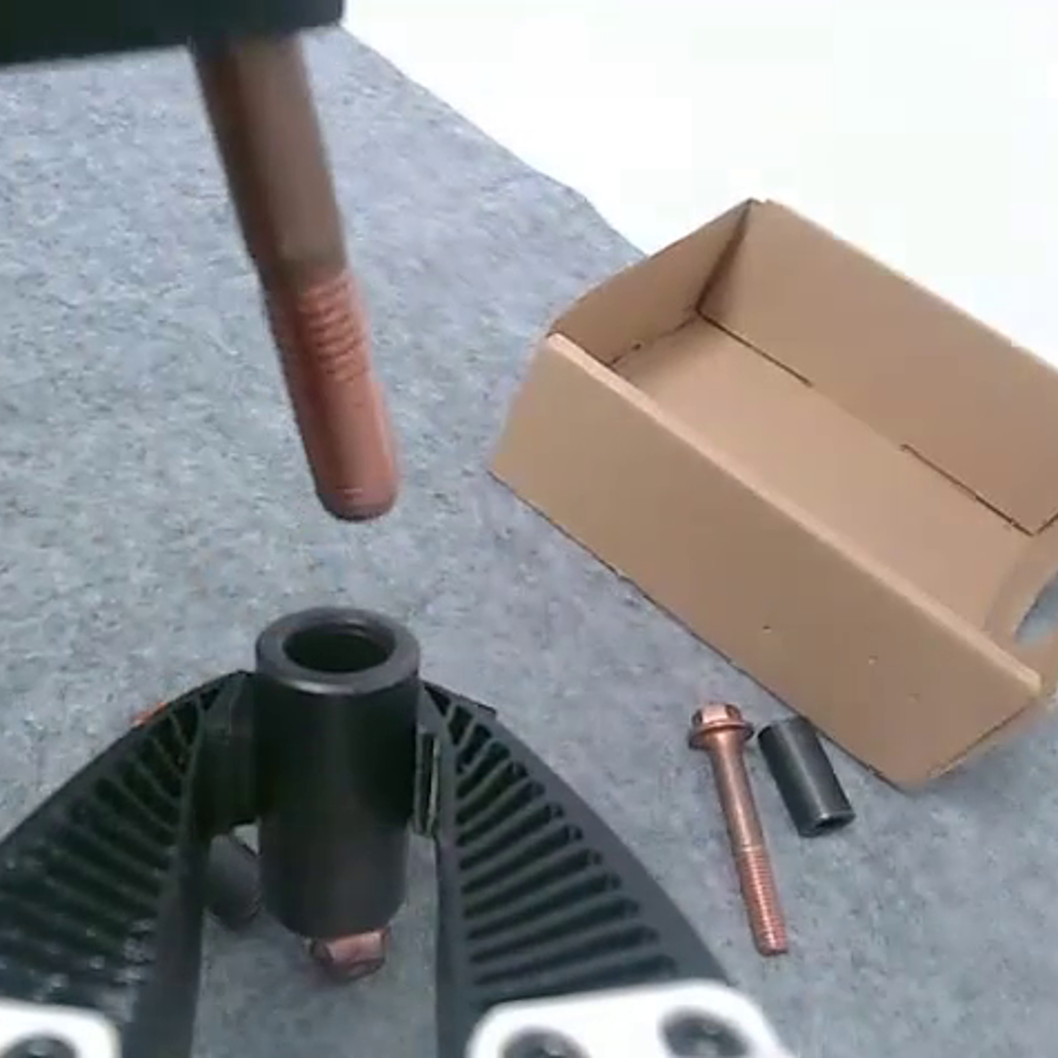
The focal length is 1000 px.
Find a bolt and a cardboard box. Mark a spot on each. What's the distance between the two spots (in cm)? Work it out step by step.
Bolt: pixel (719, 730), depth ~ 32.4 cm
Cardboard box: pixel (832, 470), depth ~ 45.0 cm
Difference in the image plane ~ 12.9 cm
Depth difference = 45.0 - 32.4 = 12.6 cm
Straight-line distance = sqrt(difference in the image plane**2 + depth difference**2) = sqrt(12.9**2 + 12.6**2) = 18.0 cm
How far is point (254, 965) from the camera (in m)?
0.26
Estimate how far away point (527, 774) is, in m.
0.11
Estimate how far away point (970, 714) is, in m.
0.31
